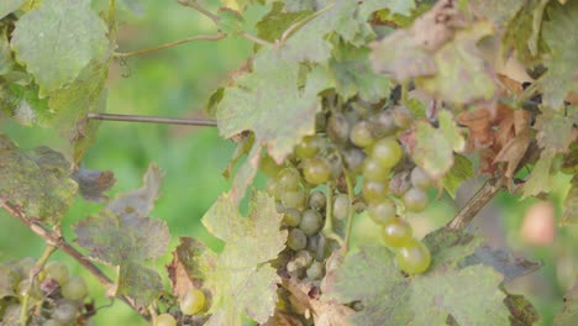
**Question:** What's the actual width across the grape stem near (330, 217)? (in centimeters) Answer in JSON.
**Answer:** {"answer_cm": 0.4}

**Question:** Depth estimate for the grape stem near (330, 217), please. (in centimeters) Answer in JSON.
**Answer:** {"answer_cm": 74.6}

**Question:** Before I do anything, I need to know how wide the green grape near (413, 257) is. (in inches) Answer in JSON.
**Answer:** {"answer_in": 0.6}

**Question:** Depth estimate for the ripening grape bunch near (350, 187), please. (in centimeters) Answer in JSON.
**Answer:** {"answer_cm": 71.5}

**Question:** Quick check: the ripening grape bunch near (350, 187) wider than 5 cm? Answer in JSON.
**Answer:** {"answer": true}

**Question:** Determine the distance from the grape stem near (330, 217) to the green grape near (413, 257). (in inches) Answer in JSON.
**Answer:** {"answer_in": 2.4}

